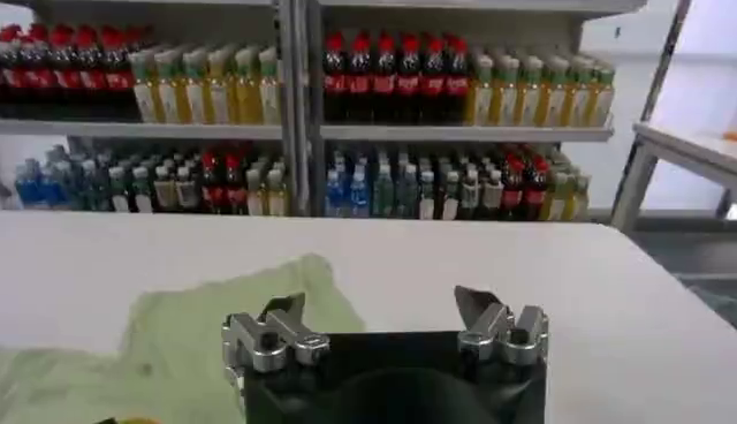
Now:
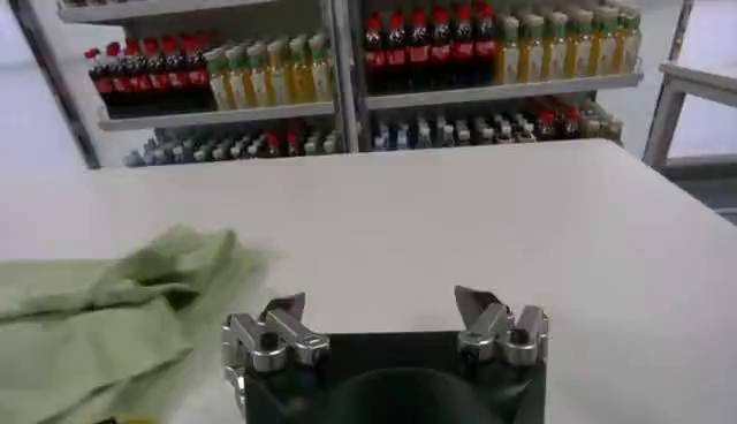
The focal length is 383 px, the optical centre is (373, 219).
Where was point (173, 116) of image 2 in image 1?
[87, 124]
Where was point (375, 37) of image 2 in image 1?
[336, 59]
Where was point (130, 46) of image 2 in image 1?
[35, 33]
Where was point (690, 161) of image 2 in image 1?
[638, 213]
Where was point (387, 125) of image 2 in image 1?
[343, 155]
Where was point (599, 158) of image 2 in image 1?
[612, 257]
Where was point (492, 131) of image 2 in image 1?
[457, 175]
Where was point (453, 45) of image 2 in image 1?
[421, 78]
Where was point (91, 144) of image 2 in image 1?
out of view
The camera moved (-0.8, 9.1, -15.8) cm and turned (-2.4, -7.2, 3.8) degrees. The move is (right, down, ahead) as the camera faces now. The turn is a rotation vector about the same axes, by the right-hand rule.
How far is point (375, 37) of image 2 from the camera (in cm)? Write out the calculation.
In image 1: (336, 59)
Lens distortion: small
With the camera's turn undone = (336, 59) rotated by (2.4, 7.2, -3.8) degrees = (373, 42)
Shift in y = 42 - 37 = 5 px, too small to triangulate
Estimated depth ≈ 121.6 cm
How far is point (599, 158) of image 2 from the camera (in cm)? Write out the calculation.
In image 1: (612, 257)
Lens distortion: small
With the camera's turn undone = (612, 257) rotated by (2.4, 7.2, -3.8) degrees = (686, 225)
Shift in x = 686 - 599 = 87 px
Pixels from centre = 686 - 373 = 313 px
Depth = (focal length · move right - pixels from centre · move ahead) / shift = (383 · (-0.8) - 313 · (-15.8)) / 87 = (-306.4 - (-4945.4)) / 87 = 4639 / 87 = 53.3 cm
